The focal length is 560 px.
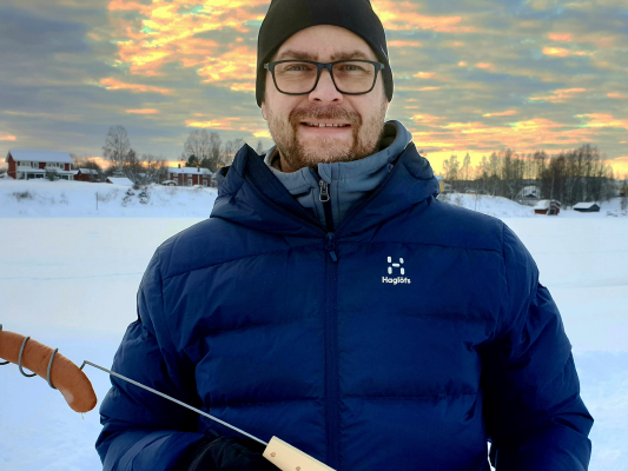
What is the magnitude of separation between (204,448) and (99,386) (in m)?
3.51

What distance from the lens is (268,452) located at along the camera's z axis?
1.30m

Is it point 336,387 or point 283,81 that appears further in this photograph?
point 283,81

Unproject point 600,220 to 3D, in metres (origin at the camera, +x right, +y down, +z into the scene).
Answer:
(17.72, -0.91, 33.42)

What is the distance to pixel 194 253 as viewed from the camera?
172 cm

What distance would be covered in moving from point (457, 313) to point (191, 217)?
127 ft

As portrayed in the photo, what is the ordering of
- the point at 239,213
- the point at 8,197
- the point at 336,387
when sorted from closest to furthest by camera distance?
the point at 336,387, the point at 239,213, the point at 8,197

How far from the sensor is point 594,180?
254 ft

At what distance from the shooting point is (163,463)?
58.8 inches

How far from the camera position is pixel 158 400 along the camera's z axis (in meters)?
1.73

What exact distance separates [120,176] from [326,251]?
72.9 meters

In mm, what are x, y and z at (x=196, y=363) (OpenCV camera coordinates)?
(-348, 380, 1679)

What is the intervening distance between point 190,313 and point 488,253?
0.88 m

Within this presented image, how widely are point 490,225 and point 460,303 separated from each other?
0.97ft

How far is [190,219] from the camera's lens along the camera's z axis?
33399 millimetres

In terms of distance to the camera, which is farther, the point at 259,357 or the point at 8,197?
the point at 8,197

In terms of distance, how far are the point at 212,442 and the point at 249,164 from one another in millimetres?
823

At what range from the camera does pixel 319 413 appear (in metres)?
1.45

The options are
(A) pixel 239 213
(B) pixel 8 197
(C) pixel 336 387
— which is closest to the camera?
(C) pixel 336 387

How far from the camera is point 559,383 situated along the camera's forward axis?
160 centimetres

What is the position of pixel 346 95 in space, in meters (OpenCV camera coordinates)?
(0.11, -0.45, 1.77)

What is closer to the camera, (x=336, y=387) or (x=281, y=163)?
(x=336, y=387)

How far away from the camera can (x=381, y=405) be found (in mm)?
1449
